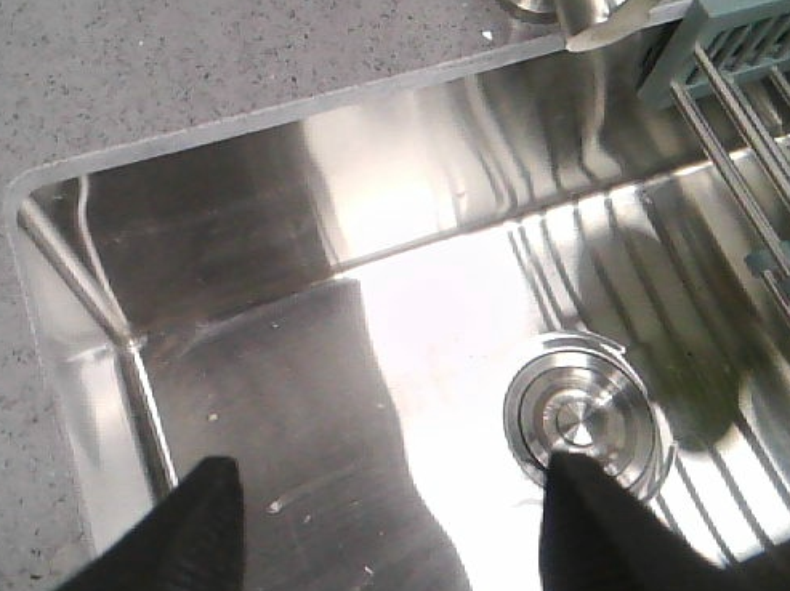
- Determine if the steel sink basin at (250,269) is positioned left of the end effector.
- yes
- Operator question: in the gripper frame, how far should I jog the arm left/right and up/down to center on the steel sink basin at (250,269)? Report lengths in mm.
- left 72 millimeters, then down 67 millimeters
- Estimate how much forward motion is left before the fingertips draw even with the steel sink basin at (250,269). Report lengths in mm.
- 305 millimeters
